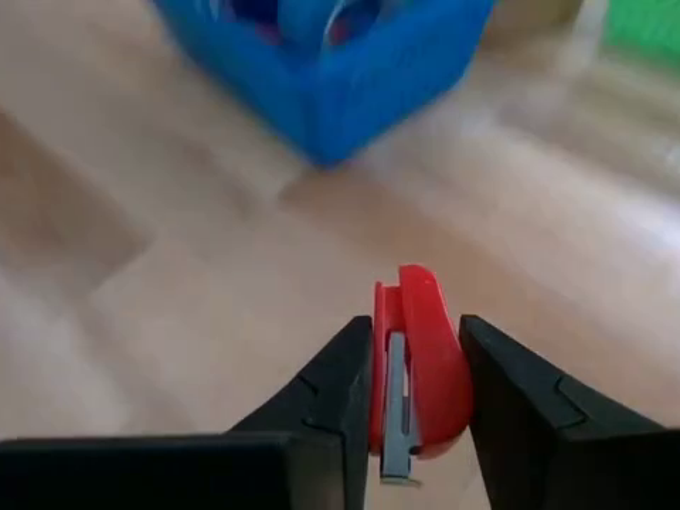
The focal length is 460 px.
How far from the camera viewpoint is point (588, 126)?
0.205 meters

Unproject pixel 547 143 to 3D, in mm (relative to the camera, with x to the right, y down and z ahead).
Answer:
(94, -50, 201)

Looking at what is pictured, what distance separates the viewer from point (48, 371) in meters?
0.157

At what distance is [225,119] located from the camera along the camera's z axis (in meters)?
0.225

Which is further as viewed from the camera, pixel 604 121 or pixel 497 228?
pixel 604 121

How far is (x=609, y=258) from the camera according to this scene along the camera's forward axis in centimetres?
16.3

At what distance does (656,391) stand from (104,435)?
17.2cm

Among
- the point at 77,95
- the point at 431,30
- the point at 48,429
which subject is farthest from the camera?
the point at 77,95

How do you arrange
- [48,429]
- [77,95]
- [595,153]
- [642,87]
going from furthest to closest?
[77,95] → [642,87] → [595,153] → [48,429]

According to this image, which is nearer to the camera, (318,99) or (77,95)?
(318,99)

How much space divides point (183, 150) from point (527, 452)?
0.196m

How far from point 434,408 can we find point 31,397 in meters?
0.135

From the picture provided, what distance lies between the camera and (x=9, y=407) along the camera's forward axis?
15.1 cm

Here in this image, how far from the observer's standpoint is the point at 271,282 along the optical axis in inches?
6.69

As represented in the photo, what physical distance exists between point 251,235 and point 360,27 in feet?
0.302

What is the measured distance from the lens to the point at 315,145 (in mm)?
184

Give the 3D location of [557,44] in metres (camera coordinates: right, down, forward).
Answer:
(0.120, -0.116, 0.243)

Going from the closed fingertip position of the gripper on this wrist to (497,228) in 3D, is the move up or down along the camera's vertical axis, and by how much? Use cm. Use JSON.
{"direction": "up", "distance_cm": 2.9}

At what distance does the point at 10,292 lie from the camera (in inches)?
6.97

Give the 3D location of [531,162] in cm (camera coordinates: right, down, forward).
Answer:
(8.4, -4.1, 19.5)

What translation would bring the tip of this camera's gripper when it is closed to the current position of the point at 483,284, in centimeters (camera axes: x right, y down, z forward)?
(3.3, -0.8, 5.4)

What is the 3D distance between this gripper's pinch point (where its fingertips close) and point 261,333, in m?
0.068

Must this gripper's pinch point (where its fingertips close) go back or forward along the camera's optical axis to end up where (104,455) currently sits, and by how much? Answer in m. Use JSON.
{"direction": "back", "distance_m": 0.072}

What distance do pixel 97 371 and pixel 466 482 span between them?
12.2 centimetres

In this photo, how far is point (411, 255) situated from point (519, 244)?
0.137ft

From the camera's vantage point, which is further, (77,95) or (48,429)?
(77,95)

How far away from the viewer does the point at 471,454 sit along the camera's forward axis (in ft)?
0.422
